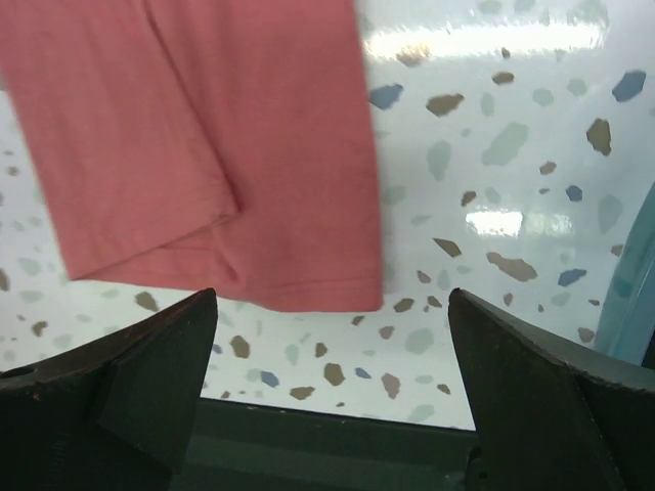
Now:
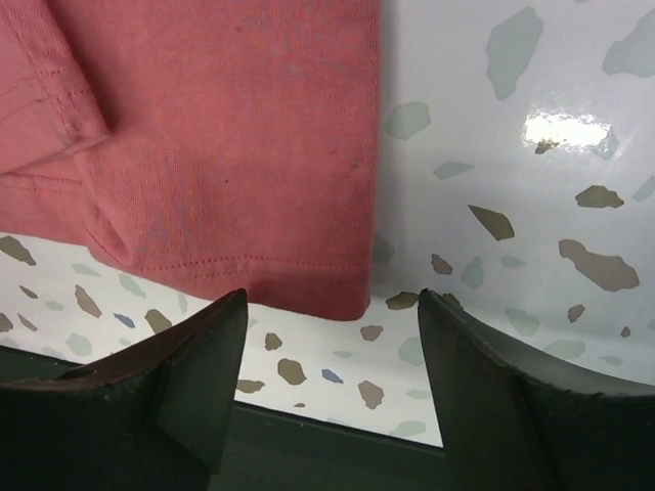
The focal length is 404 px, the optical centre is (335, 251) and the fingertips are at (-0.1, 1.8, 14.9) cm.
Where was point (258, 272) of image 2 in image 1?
[315, 289]
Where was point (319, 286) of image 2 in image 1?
[352, 294]
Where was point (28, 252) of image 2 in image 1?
[155, 302]
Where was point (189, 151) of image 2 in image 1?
[277, 221]
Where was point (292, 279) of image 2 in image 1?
[335, 291]
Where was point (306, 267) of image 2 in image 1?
[344, 282]
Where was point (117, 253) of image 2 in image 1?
[234, 283]
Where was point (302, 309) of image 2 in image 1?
[344, 309]
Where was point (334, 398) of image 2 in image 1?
[365, 393]
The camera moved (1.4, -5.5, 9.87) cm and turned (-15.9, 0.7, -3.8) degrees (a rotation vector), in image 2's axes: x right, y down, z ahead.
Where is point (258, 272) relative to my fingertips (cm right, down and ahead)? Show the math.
Same point in image 1: (315, 289)
Lens distortion: small
Corrected for the turn = (315, 289) rotated by (15.9, -0.7, 3.8) degrees = (311, 174)
Disparity in y = 174 − 272 = -98 px
Pixels from centre = 174 − 251 = -77 px
Depth = (focal length × move down − pixels from centre × move ahead) ÷ disparity = (404 × (-5.5) − (-77) × 9.87) ÷ (-98) = (-2222 − (-759.99)) ÷ (-98) = -1462.01 ÷ (-98) = 14.9 cm
Right of the camera = (x − centre x) × depth ÷ focal length = (258 − 335) × 14.9 ÷ 404 = -2.8 cm
Down from the camera = (y − centre y) × depth ÷ focal length = (272 − 251) × 14.9 ÷ 404 = 0.8 cm
From the fingertips = (right, down, depth) − fingertips = (-2.8, 0.8, 14.9) − (-0.1, 1.8, 14.9) = (-2.7, -1.0, 0.0) cm
Would the fingertips close on that exact spot? maybe
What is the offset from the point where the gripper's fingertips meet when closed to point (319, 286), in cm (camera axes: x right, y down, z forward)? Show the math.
Same point in image 1: (352, 294)
Lens distortion: small
Corrected for the turn = (352, 294) rotated by (15.9, -0.7, 3.8) degrees = (348, 182)
Disparity in y = 182 − 286 = -104 px
Pixels from centre = 182 − 251 = -69 px
Depth = (focal length × move down − pixels from centre × move ahead) ÷ disparity = (404 × (-5.5) − (-69) × 9.87) ÷ (-104) = (-2222 − (-681.03)) ÷ (-104) = -1540.97 ÷ (-104) = 14.8 cm
Right of the camera = (x − centre x) × depth ÷ focal length = (319 − 335) × 14.8 ÷ 404 = -0.6 cm
Down from the camera = (y − centre y) × depth ÷ focal length = (286 − 251) × 14.8 ÷ 404 = 1.3 cm
From the fingertips = (right, down, depth) − fingertips = (-0.6, 1.3, 14.8) − (-0.1, 1.8, 14.9) = (-0.5, -0.5, -0.1) cm
Would the fingertips close on that exact spot? yes
